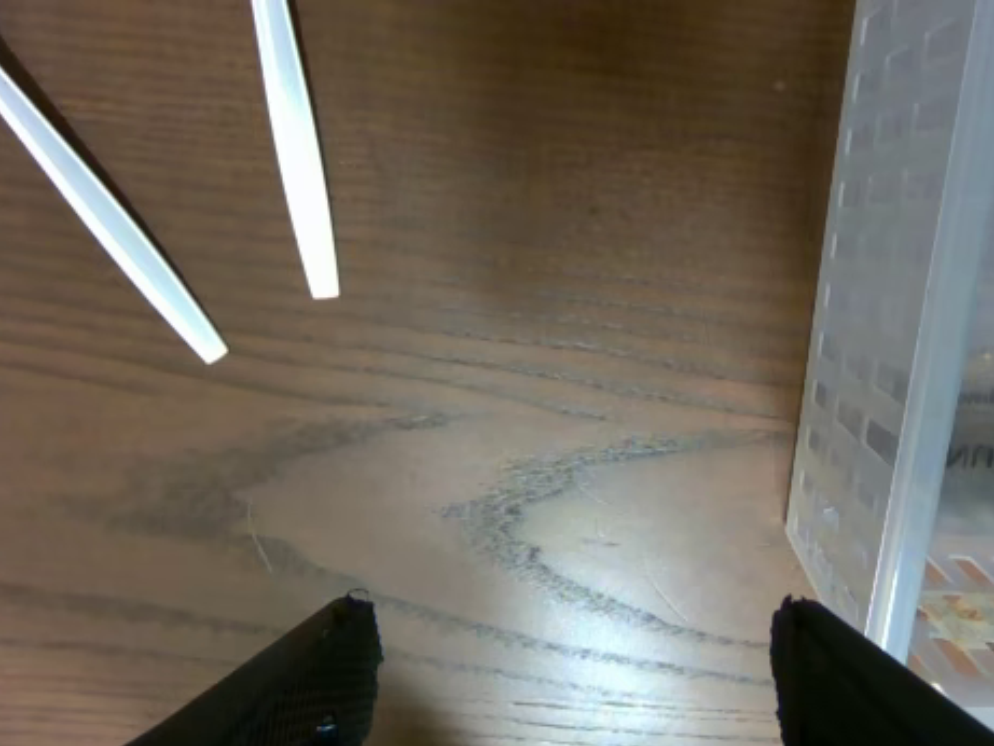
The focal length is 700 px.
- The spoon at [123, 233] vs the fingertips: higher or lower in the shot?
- higher
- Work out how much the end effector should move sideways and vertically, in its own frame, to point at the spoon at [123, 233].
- 12.5 cm to the left, 2.5 cm up
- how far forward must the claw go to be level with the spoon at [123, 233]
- 12.4 cm
